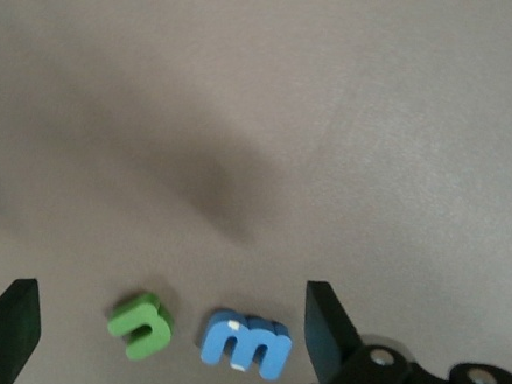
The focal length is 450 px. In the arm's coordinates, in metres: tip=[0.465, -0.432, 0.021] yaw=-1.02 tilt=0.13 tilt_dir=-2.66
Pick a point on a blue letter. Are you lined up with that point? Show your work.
Blue letter: at (256, 334)
Where the gripper would land: (177, 264)
Gap right in the image ≈ 0.034 m
Gap up in the image ≈ -0.029 m
Image right, in the arm's axes = (cos(yaw), sin(yaw)) = (cos(-1.02), sin(-1.02)) = (0.523, -0.852)
Image up, in the arm's axes = (-sin(yaw), cos(yaw)) = (0.852, 0.523)
Move = gap right × image right + gap up × image up = 0.034 × (0.523, -0.852) + (-0.029) × (0.852, 0.523) = (-0.007, -0.044) m
Goal = tip + move = (0.465, -0.432) + (-0.007, -0.044) = (0.458, -0.476) m
Length of the move = √((-0.007)² + (-0.044)²) = 0.045 m
Lined up (within 0.02 m)? 0.045 ≥ 0.02, so no
